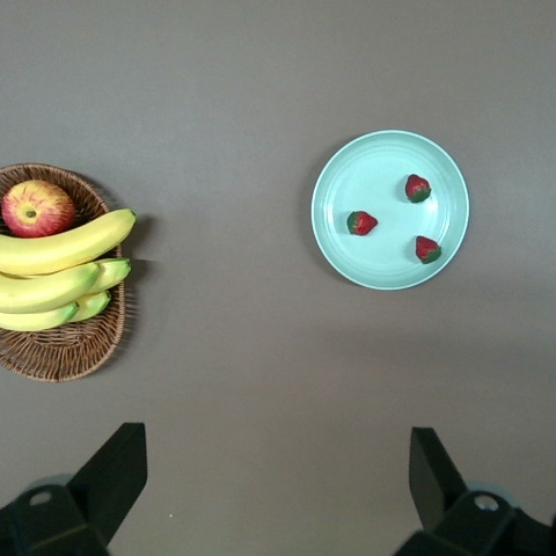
Query: Which way is the strawberry at pixel column 361, row 222 from the fingertips, left or right, and how far in inches? A rough figure will do.
Result: right: 3
Query: What's the vertical misalignment between the gripper heading and the strawberry at pixel column 361, row 222, seen in the wrist cam in inches? A rough figure will do.
Result: up: 4
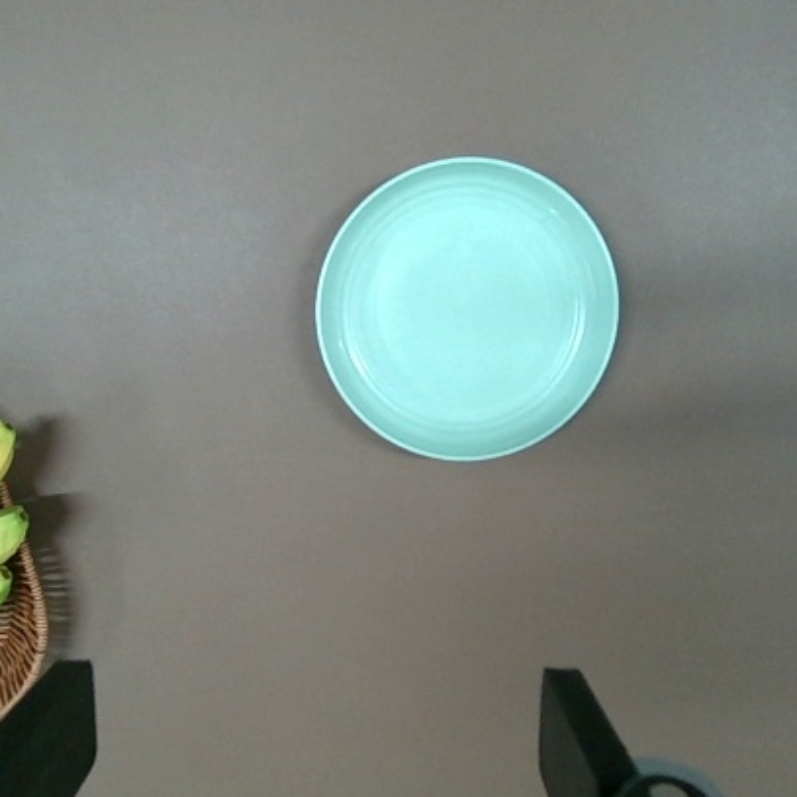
Query: Which way is the mint-green plate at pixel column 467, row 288 from the fingertips, left or right, and how far in inches? A rough figure will do.
Result: right: 3
Query: What's the vertical misalignment between the gripper heading and the mint-green plate, seen in the wrist cam in inches? A rough figure will do.
Result: up: 5
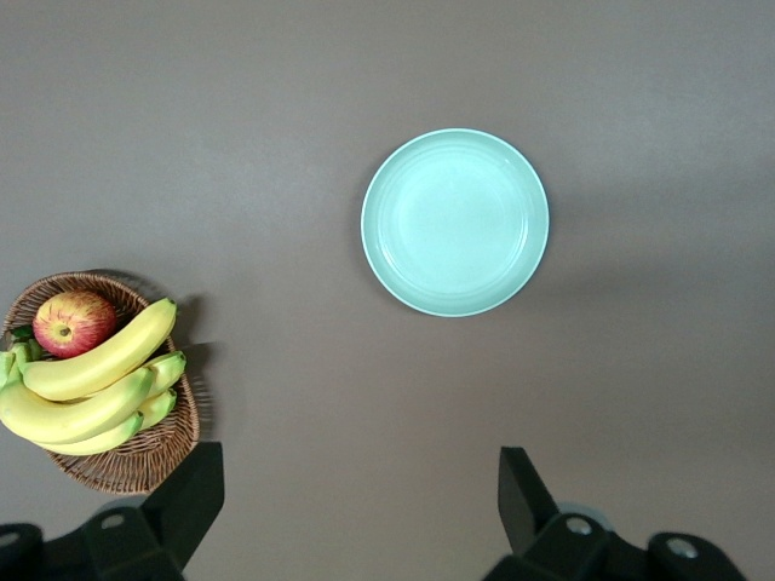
Query: Which way is the mint-green plate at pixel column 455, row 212 from the fingertips, left or right, and how far in inches? A rough figure will do.
Result: right: 3
Query: What's the vertical misalignment between the gripper heading and the mint-green plate, seen in the wrist cam in inches? A rough figure will do.
Result: up: 5
